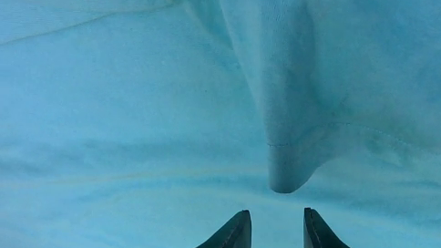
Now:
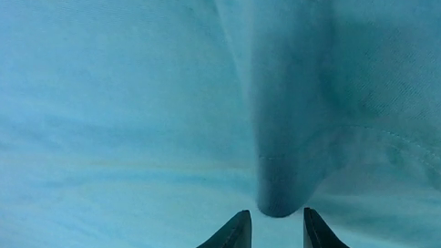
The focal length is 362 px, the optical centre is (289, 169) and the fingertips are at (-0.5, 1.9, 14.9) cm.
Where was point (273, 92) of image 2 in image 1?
[277, 98]
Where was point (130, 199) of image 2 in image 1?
[152, 206]
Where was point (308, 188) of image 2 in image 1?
[307, 171]
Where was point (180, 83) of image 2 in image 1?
[200, 99]
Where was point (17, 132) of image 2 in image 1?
[56, 156]
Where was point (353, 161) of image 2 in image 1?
[340, 152]
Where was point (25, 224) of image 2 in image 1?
[54, 241]
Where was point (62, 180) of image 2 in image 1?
[91, 195]
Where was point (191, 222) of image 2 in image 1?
[207, 222]
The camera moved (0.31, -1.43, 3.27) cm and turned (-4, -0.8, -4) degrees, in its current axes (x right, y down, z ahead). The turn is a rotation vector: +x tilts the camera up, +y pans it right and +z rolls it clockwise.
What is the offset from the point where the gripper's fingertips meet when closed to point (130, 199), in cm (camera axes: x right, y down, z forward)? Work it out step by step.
In image 1: (152, 206)
Lens distortion: small
Without the rotation = (152, 206) rotated by (4, 0.8, 4) degrees = (157, 171)
Shift in y = 171 - 199 = -28 px
Pixels from centre = 171 - 169 = 2 px
Depth = (focal length × move down - pixels from centre × move ahead) / shift = (362 × (-1.43) - 2 × 3.27) / (-28) = (-517.66 - 6.54) / (-28) = -524.2 / (-28) = 18.7 cm
Right of the camera = (x - centre x) × depth / focal length = (130 - 289) × 18.7 / 362 = -8.2 cm
Down from the camera = (y - centre y) × depth / focal length = (199 - 169) × 18.7 / 362 = 1.5 cm
Offset = (right, down, depth) - fingertips = (-8.2, 1.5, 18.7) - (-0.5, 1.9, 14.9) = (-7.7, -0.4, 3.8) cm
Between the fingers? no
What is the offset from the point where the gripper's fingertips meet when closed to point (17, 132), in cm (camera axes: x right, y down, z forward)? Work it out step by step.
In image 1: (56, 156)
Lens distortion: small
Without the rotation = (56, 156) rotated by (4, 0.8, 4) degrees = (64, 115)
Shift in x = 64 - 17 = 47 px
Pixels from centre = 64 - 289 = -225 px
Depth = (focal length × move right - pixels from centre × move ahead) / shift = (362 × 0.31 - (-225) × 3.27) / 47 = (112.22 - (-735.75)) / 47 = 847.97 / 47 = 18.0 cm
Right of the camera ≈ -13.8 cm
Down from the camera ≈ -1.9 cm
Offset = (right, down, depth) - fingertips = (-13.8, -1.9, 18.0) - (-0.5, 1.9, 14.9) = (-13.3, -3.8, 3.1) cm
Between the fingers? no
